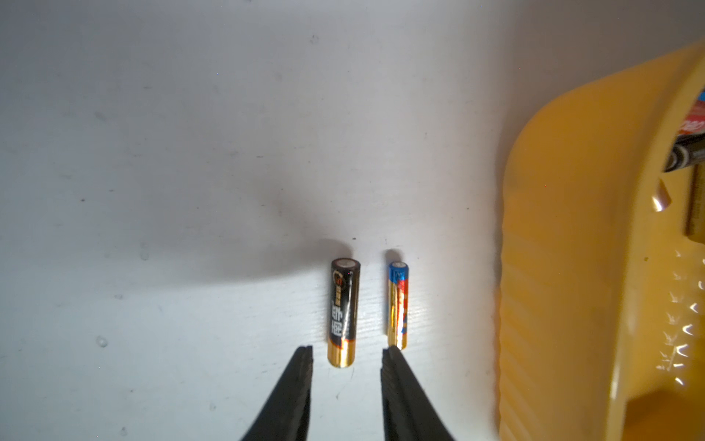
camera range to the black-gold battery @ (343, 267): 0.113 m
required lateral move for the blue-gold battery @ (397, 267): Right
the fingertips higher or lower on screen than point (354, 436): Higher
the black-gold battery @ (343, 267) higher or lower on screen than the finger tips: Higher
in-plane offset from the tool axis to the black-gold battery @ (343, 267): Left 0.003 m, up 0.018 m
